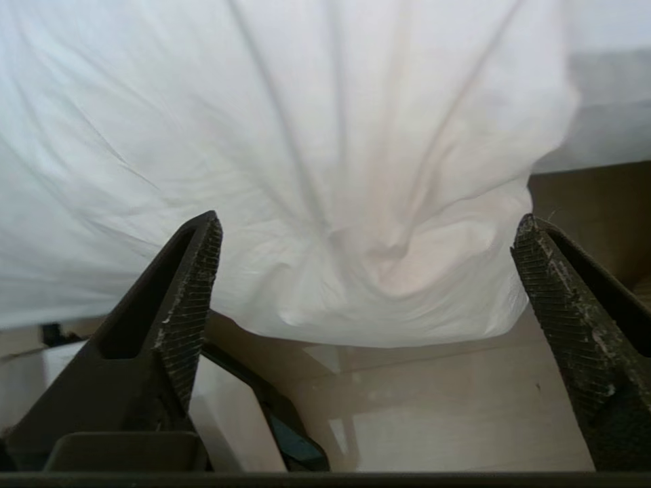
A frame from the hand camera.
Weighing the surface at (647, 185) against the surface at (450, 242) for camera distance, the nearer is the surface at (450, 242).
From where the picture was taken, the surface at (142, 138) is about 24.6 centimeters away.
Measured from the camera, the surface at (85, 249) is 36.5 centimeters away.
